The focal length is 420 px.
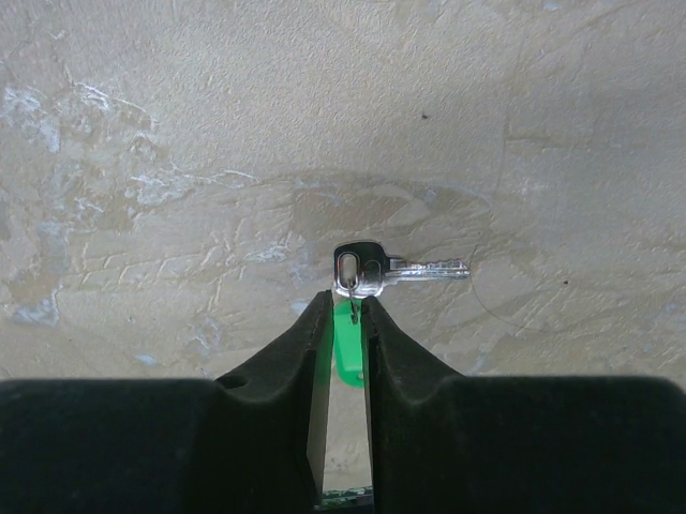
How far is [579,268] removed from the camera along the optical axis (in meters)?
0.164

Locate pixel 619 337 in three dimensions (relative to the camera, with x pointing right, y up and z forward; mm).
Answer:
(117, -33, 180)

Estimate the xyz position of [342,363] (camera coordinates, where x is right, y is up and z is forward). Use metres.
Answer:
(-0.003, -0.044, 0.184)

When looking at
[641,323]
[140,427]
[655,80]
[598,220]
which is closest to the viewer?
[140,427]

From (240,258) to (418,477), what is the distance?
4.86 inches

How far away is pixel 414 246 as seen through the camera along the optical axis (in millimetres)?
159

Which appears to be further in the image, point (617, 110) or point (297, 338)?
point (617, 110)

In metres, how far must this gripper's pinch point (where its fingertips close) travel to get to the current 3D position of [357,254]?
0.021

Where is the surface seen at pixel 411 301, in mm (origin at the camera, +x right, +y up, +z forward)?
(25, -16, 171)

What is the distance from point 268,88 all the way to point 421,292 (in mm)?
94

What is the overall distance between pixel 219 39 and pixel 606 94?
123mm

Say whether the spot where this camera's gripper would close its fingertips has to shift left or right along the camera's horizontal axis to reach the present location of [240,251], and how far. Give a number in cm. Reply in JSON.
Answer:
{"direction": "left", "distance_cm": 4.0}

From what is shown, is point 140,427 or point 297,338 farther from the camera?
point 297,338

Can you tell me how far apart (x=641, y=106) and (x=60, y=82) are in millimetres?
187

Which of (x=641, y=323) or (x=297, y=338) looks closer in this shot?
(x=297, y=338)

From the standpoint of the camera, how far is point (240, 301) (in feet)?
0.562

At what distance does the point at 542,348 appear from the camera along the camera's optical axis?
183 millimetres

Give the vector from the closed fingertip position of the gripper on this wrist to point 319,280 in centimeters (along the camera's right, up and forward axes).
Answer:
(-1.1, 0.9, 1.7)

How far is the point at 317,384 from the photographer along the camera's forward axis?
0.294ft

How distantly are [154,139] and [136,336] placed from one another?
88 mm

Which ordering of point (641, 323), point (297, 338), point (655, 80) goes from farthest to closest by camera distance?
point (641, 323) → point (655, 80) → point (297, 338)

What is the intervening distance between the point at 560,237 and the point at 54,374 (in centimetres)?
22.6

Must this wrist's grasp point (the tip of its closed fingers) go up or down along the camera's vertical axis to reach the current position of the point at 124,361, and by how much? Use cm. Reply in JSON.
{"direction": "down", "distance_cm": 2.8}

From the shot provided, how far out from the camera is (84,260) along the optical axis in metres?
0.163

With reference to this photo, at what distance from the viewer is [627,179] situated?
14.6 centimetres

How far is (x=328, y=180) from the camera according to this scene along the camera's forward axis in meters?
0.147

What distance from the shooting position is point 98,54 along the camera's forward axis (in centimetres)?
12.8
